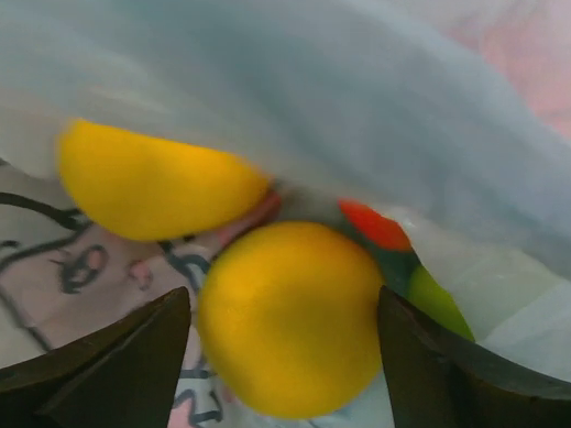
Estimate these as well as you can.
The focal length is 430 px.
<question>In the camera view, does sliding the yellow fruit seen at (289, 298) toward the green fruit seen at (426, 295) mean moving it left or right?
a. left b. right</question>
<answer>b.</answer>
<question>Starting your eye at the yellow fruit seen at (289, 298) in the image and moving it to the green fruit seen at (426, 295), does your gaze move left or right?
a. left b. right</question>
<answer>b.</answer>
